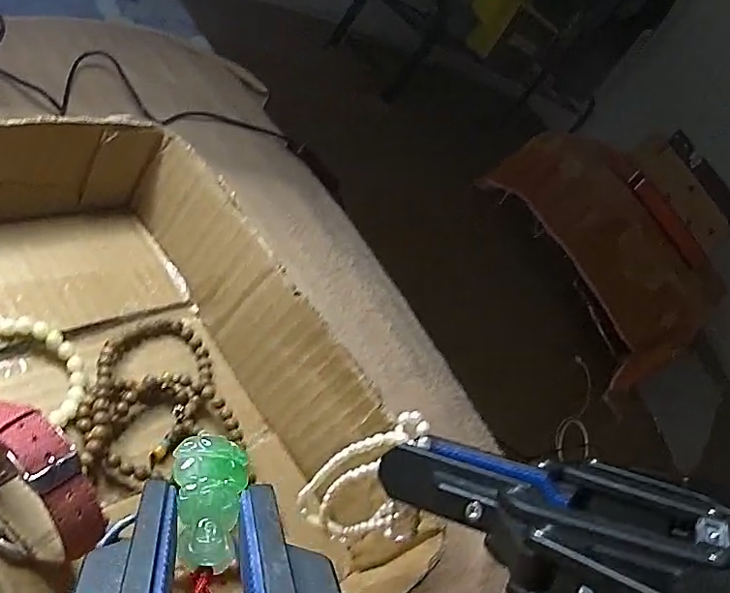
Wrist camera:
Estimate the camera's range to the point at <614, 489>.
approx. 17.5 cm

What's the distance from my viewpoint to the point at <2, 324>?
approx. 22.4 cm

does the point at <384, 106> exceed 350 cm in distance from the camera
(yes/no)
no

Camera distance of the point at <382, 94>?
approx. 181.0 cm

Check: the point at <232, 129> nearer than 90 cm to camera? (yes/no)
yes

